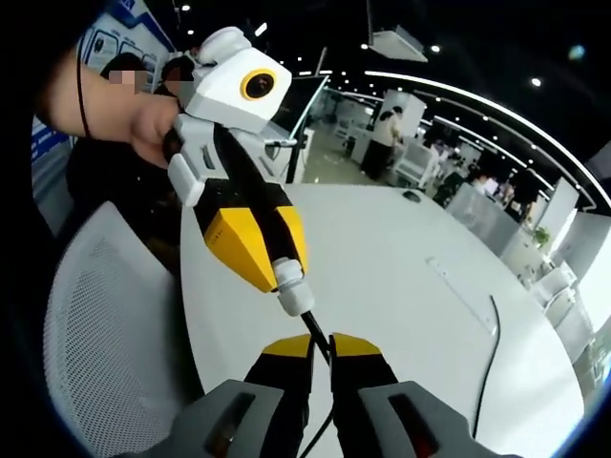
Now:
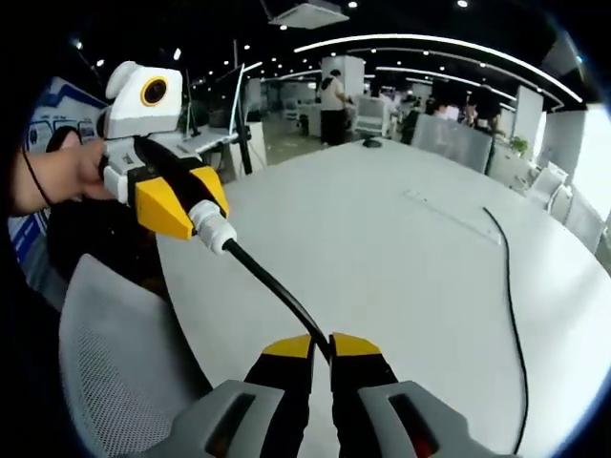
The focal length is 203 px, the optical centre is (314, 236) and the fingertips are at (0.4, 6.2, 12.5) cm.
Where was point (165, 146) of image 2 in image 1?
[250, 155]
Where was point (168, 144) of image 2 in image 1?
[252, 153]
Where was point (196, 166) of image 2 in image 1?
[282, 202]
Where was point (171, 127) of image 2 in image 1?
[257, 129]
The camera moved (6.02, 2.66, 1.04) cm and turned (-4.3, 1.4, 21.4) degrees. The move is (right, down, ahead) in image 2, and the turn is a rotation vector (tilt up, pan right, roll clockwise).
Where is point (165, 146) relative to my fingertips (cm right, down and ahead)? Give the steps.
Same point in image 1: (250, 155)
Lens distortion: too large to triangulate
Depth by eye ≈ 13.1 cm
Right of the camera ≈ -13.3 cm
Down from the camera ≈ -8.1 cm
From the fingertips = (right, down, depth) - fingertips = (-13.3, -8.1, 13.1) - (0.4, 6.2, 12.5) = (-13.7, -14.3, 0.6) cm
Would closing now pinch that exact spot? no
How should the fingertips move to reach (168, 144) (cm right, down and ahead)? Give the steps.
Same point in image 1: (252, 153)
Lens distortion: too large to triangulate
Depth by eye ≈ 13.7 cm
Right of the camera ≈ -13.5 cm
Down from the camera ≈ -8.6 cm
From the fingertips = (right, down, depth) - fingertips = (-13.5, -8.6, 13.7) - (0.4, 6.2, 12.5) = (-13.9, -14.8, 1.2) cm
Would closing now pinch that exact spot? no
